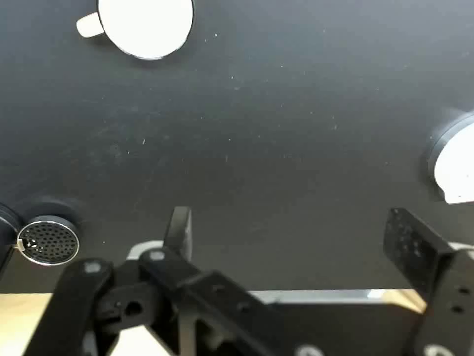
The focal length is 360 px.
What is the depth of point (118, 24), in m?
0.364
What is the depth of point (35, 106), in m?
0.483
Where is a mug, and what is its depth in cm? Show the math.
Pixel: (147, 25)
Endpoints: (77, 30), (190, 30)
Apparent span = 190 - 77 = 113 px
True span: about 12.0 cm
Distance from the camera = focal length * true span / apparent span = 360 * 12.0 / 113 = 38.2 cm
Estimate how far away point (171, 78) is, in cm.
48.7
